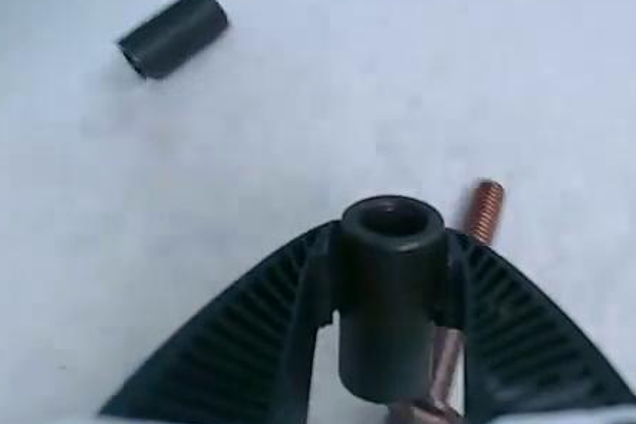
What's the distance from my viewpoint to the smooth black cylindrical sleeve located at [187, 26]?
A: 74.0 inches
B: 17.5 inches
C: 35.9 inches
D: 8.5 inches

D

Report the longest visible dimension of the smooth black cylindrical sleeve located at [187, 26].
A: 4.1 inches
B: 1.4 inches
C: 2.4 inches
D: 7.0 inches

B

Would a 1.6 inches slot accommodate the smooth black cylindrical sleeve located at [187, 26] widthwise?
A: Yes
B: No

A

